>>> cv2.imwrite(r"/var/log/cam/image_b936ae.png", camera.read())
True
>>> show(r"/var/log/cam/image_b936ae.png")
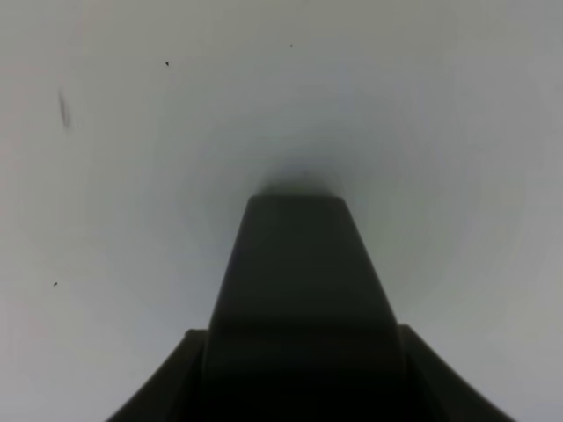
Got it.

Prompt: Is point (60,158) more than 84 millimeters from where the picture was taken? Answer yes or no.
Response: Yes

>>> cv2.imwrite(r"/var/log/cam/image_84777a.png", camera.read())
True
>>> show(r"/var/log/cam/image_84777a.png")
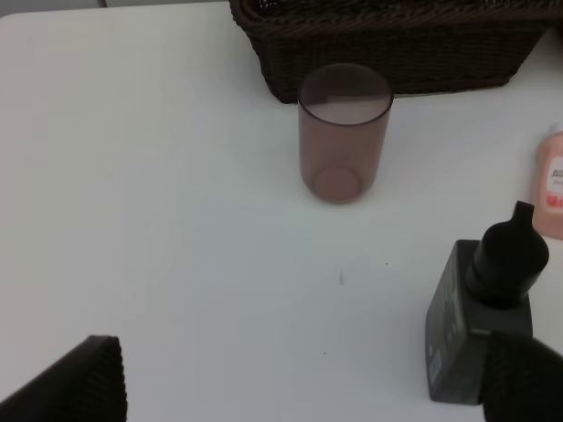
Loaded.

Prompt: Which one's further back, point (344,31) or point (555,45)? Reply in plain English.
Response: The more distant is point (555,45).

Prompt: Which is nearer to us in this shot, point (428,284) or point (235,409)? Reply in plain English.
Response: Point (235,409).

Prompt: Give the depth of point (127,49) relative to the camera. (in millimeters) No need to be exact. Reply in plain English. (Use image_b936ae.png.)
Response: I'd estimate 189 millimeters.

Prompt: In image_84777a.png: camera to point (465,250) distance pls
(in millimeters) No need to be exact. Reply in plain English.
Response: Its depth is about 290 millimeters.

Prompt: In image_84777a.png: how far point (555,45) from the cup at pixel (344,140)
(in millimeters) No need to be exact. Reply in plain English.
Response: It's about 332 millimeters.

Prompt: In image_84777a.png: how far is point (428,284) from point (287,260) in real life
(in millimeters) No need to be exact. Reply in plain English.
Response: I'd say 102 millimeters.

